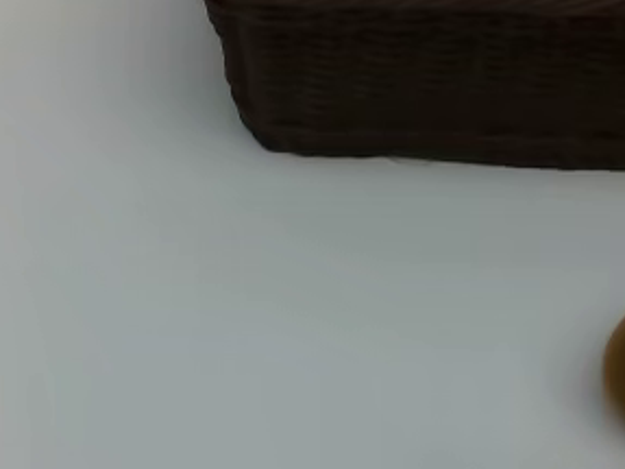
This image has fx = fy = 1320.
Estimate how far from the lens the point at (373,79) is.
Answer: about 0.569 meters
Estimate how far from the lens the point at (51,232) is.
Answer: about 0.575 meters
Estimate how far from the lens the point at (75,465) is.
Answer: about 0.487 meters
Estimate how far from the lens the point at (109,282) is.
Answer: about 0.556 meters
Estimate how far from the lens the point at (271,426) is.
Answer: about 0.506 meters
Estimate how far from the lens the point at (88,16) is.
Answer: about 0.689 meters
